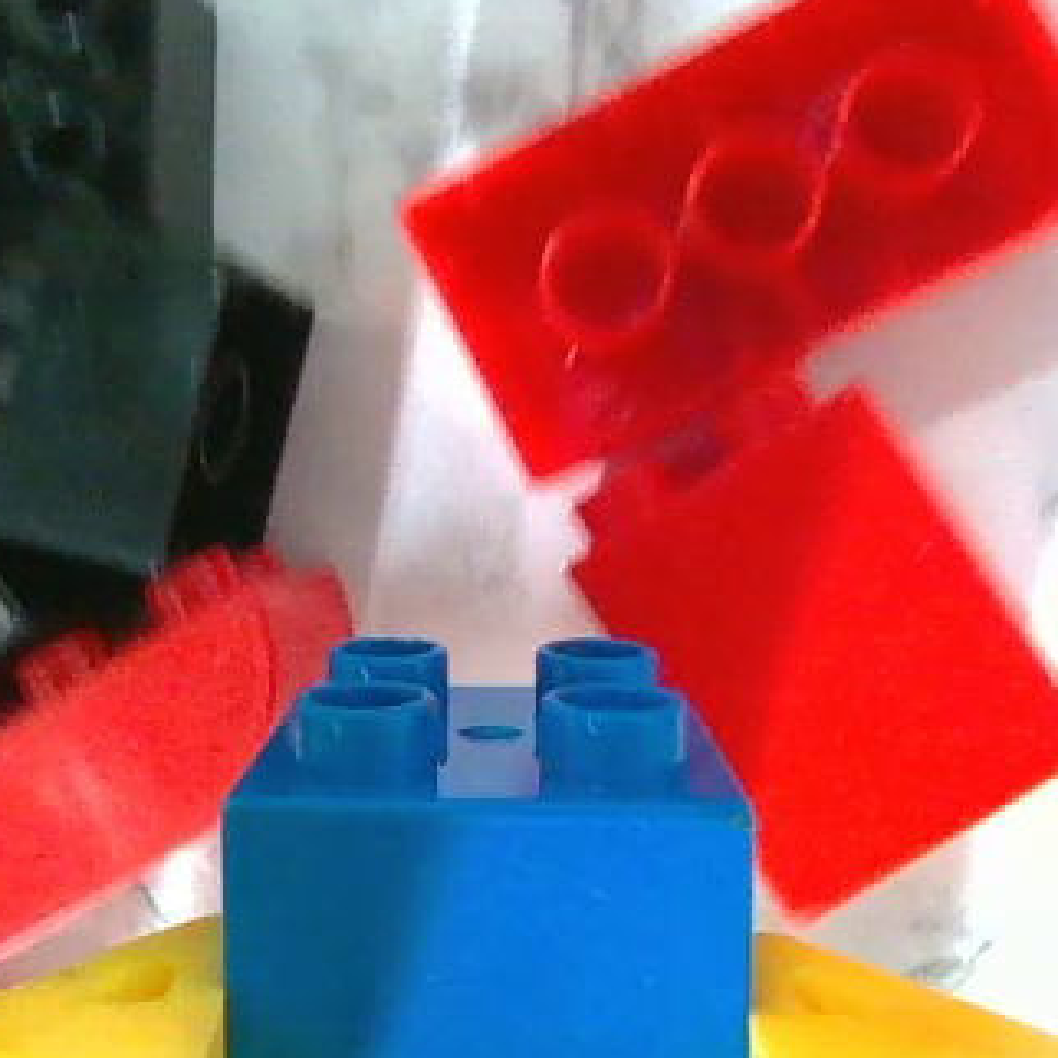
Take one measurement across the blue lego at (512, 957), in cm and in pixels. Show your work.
True size ≈ 3.0 cm
Opposite edges: (228, 957), (750, 957)
Size in pixels = 750 - 228 = 522 px
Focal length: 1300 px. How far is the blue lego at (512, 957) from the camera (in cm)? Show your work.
Depth = focal length * true size / size in pixels = 1300 * 3.0 / 522 = 7.5 cm
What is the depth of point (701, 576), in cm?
11.6
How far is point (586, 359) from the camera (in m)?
0.13
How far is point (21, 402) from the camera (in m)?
0.12
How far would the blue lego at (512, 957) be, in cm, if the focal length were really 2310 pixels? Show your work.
Depth = focal length * true size / size in pixels = 2310 * 3.0 / 522 = 13.3 cm
